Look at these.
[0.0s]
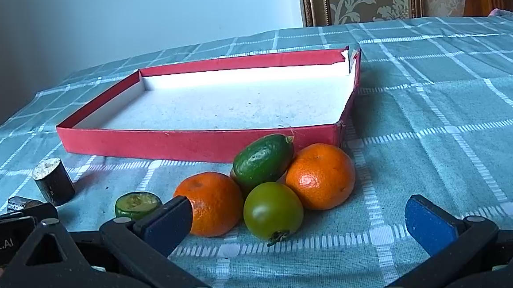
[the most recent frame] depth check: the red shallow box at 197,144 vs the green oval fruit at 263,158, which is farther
red shallow box

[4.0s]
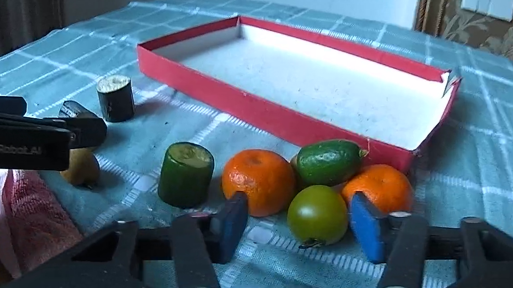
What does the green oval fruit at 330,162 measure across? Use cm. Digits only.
2.8

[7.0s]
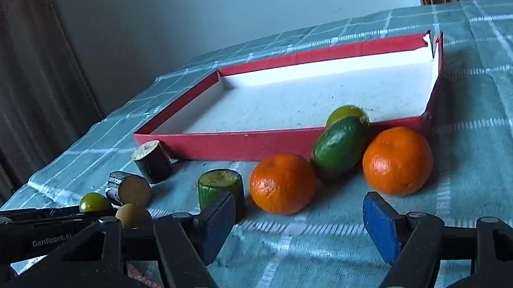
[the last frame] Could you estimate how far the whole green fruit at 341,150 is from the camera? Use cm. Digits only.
21.2

